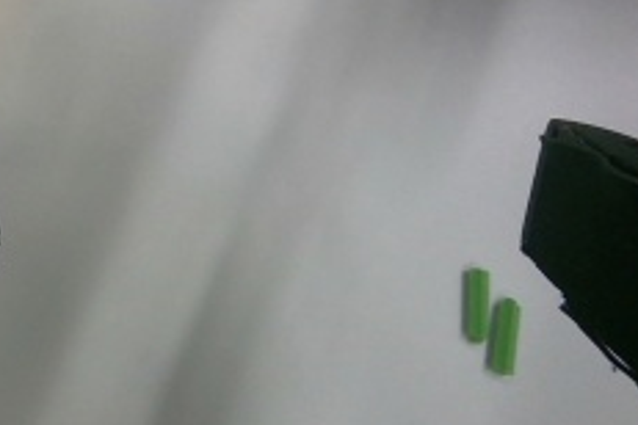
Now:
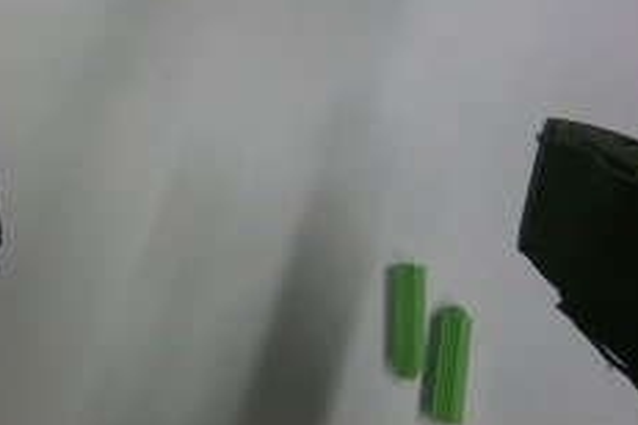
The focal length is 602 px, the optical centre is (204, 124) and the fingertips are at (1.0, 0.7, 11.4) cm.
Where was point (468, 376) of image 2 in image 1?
[517, 345]
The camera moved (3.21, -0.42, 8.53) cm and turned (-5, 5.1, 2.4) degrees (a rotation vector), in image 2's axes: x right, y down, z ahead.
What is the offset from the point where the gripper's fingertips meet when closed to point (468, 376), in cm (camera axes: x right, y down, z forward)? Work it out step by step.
Match in image 1: (517, 345)
Lens distortion: small
With the camera's turn undone = (517, 345) rotated by (5, -5.1, -2.4) degrees = (452, 268)
Shift in y = 268 - 376 = -108 px
Pixels from centre = 268 - 124 = 144 px
Depth = (focal length * move down - pixels from centre * move ahead) / shift = (602 * (-0.42) - 144 * 8.53) / (-108) = (-252.84 - 1228.32) / (-108) = -1481.16 / (-108) = 13.7 cm
Right of the camera = (x - centre x) * depth / focal length = (468 - 204) * 13.7 / 602 = 6.0 cm
Down from the camera = (y - centre y) * depth / focal length = (376 - 124) * 13.7 / 602 = 5.7 cm
Offset = (right, down, depth) - fingertips = (6.0, 5.7, 13.7) - (1.0, 0.7, 11.4) = (5.0, 5.0, 2.3) cm
Between the fingers? no
